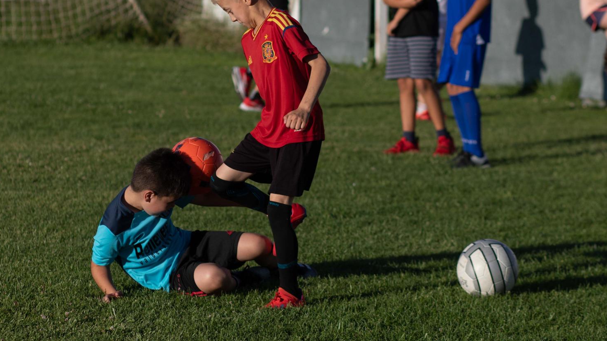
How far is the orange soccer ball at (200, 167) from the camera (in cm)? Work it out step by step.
Opposite edges: (187, 137), (208, 191)
Actual span across the view ≈ 28.8 cm
Apparent span = √((208 − 187)² + (191 − 137)²) = 58 px
Focal length ≈ 1730 px
Depth = focal length × actual span / apparent span = 1730 × 28.8 / 58 = 859.0 cm
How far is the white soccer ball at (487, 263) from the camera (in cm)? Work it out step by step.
Opposite edges: (456, 268), (518, 268)
Actual span across the view ≈ 31.5 cm
Apparent span = 518 − 456 = 62 px
Depth = focal length × actual span / apparent span = 1730 × 31.5 / 62 = 879.0 cm
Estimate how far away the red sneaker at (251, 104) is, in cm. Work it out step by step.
Opposite edges: (239, 105), (264, 105)
Actual span across the view ≈ 26.4 cm
Apparent span = 264 − 239 = 25 px
Depth = focal length × actual span / apparent span = 1730 × 26.4 / 25 = 1826.9 cm
